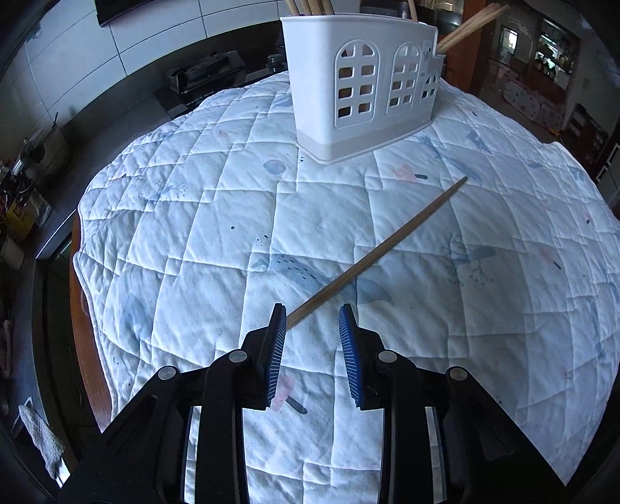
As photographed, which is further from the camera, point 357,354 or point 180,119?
point 180,119

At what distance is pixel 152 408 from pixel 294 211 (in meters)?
0.17

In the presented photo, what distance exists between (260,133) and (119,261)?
8.61 inches

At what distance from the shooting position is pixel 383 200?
198 millimetres

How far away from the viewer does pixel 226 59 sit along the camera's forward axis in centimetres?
48.9

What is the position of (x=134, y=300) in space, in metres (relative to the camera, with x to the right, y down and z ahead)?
(-0.157, 0.044, 0.163)

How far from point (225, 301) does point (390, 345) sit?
0.12 m

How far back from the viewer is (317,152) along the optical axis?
0.732ft

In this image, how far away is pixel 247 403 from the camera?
0.212 ft

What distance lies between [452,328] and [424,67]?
0.834 ft

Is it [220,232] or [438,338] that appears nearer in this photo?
[438,338]

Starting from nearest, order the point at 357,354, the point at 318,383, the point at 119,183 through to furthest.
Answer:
the point at 357,354 → the point at 318,383 → the point at 119,183

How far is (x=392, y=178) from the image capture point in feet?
0.69

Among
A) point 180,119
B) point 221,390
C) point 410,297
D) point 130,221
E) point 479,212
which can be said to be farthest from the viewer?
point 180,119

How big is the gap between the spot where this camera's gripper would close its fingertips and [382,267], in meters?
0.07

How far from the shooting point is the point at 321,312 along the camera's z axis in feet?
0.50

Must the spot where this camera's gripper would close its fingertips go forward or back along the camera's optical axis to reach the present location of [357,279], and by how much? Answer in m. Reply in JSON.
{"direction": "forward", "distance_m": 0.032}

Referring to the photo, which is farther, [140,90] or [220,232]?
[140,90]

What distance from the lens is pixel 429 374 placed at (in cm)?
7.1

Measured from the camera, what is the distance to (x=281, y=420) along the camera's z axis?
11.8 cm

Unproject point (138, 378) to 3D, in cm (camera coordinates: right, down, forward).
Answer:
(-13.5, 9.9, 12.8)

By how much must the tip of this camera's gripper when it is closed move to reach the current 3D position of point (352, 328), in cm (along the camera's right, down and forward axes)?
(1.7, -0.1, -3.1)

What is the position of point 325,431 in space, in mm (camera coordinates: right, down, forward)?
(8, 108, 113)

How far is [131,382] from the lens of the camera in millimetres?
125

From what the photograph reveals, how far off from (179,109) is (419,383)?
60.1 cm

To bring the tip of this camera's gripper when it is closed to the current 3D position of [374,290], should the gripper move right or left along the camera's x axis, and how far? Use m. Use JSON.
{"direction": "right", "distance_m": 0.042}

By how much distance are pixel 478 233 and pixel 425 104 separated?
0.18 meters
